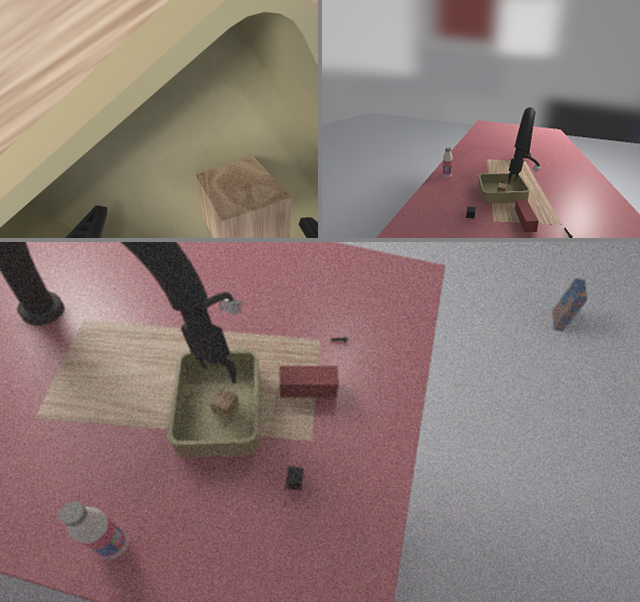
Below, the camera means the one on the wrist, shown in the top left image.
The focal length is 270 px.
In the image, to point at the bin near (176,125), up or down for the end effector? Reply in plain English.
Needs to go up.
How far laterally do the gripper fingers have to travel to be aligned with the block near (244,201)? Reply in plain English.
1.0 inches to the right, roughly.
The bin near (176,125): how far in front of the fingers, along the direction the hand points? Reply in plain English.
1.8 inches forward.
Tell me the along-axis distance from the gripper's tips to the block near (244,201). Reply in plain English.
0.9 inches more.
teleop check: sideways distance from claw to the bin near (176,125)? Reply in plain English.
Something like 0.4 inches to the left.
